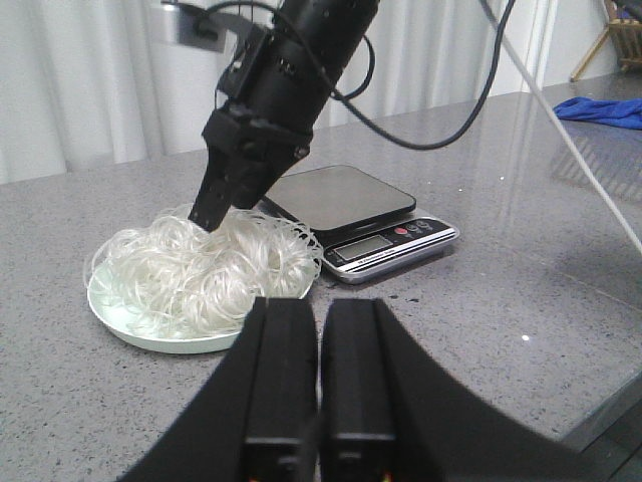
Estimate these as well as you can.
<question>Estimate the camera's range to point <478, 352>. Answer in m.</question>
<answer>0.358 metres.</answer>
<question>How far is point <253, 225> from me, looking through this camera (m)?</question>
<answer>0.383 metres.</answer>
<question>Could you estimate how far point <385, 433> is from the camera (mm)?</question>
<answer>77 millimetres.</answer>
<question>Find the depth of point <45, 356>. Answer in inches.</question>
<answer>13.9 inches.</answer>
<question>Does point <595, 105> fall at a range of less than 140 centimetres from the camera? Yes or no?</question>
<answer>Yes.</answer>
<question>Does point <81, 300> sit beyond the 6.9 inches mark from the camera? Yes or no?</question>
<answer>Yes.</answer>
